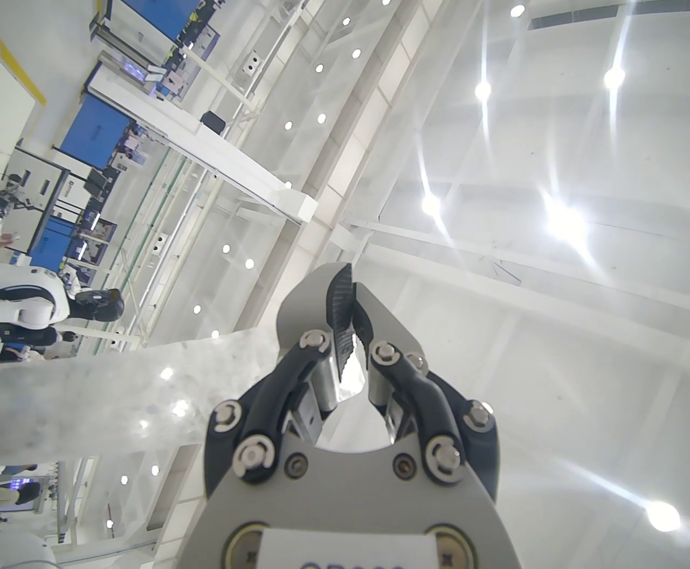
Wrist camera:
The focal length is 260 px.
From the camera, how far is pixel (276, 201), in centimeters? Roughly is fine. The camera is 739 cm from pixel (276, 201).
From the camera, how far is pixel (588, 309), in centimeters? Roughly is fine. The camera is 510 cm from pixel (588, 309).
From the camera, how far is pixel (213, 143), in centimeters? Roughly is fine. The camera is 590 cm from pixel (213, 143).
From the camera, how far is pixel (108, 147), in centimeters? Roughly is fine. The camera is 530 cm from pixel (108, 147).
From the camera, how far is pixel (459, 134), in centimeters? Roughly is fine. The camera is 732 cm from pixel (459, 134).
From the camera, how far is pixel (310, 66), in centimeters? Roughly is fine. The camera is 911 cm from pixel (310, 66).
